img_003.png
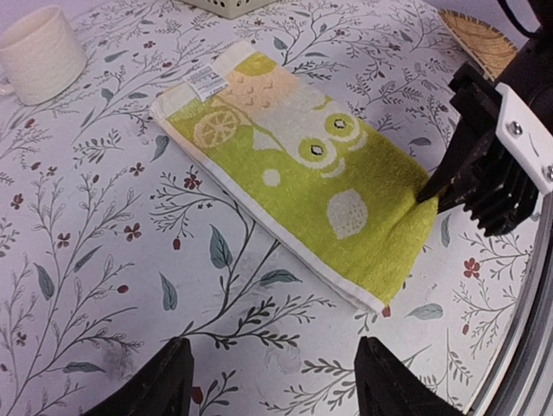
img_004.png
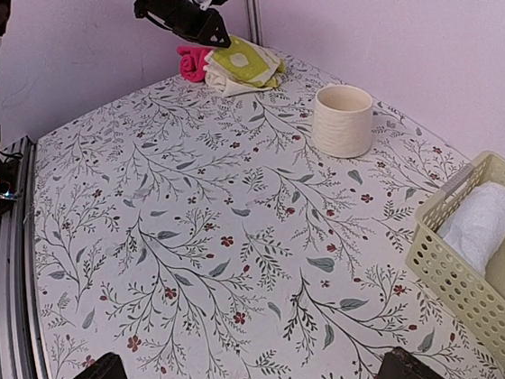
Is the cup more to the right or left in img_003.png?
Left.
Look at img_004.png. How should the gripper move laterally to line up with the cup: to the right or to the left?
Right.
